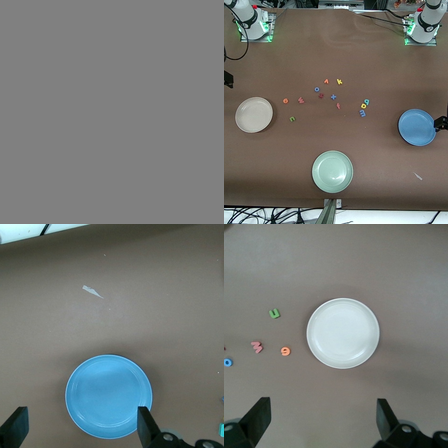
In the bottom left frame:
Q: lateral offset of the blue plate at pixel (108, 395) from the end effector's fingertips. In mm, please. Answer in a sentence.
Seen from the wrist camera, the blue plate at pixel (108, 395) is offset from the fingertips by 42 millimeters to the right.
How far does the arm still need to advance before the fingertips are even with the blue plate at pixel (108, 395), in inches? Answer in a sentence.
Along the tool axis, the blue plate at pixel (108, 395) sits beyond the tool tip by 10.6 inches.
